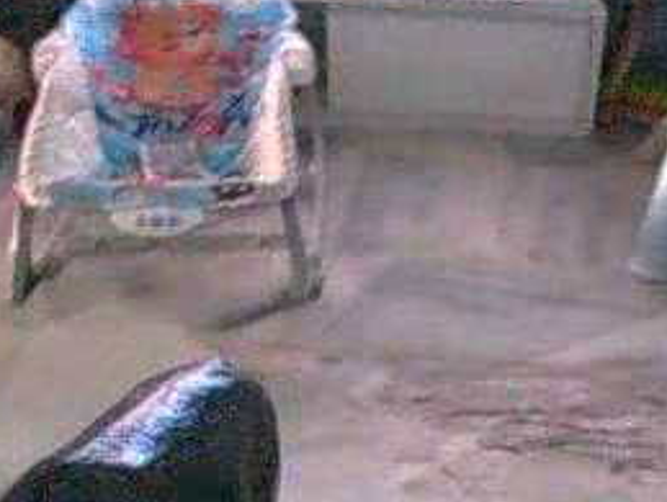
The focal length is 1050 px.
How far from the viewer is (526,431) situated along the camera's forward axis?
1.337m

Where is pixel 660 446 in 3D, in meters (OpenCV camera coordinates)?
(0.423, 0.253, 1.298)

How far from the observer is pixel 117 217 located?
4.930 ft

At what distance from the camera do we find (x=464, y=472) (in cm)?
126.8

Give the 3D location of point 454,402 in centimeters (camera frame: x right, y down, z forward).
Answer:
(16.3, 20.4, 139.2)

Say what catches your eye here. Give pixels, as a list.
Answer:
- colourful patterned cover (168, 101)

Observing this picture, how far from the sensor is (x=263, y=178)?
1529 millimetres

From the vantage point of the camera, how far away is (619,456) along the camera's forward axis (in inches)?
50.58

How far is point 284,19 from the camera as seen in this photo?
1844mm

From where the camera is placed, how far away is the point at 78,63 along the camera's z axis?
5.713ft

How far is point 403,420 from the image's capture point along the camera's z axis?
4.461 ft
